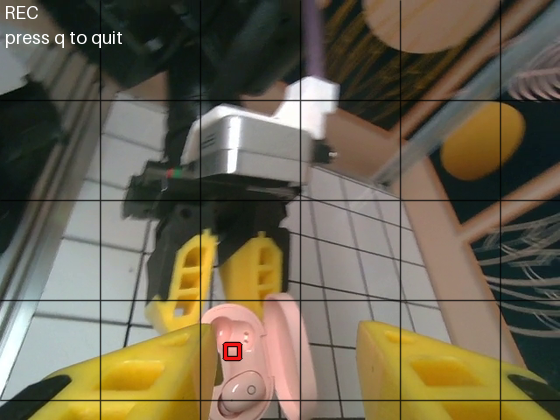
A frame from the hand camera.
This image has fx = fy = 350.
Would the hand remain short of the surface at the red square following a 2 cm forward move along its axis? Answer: yep
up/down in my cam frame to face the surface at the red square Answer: down
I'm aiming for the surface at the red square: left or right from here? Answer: left
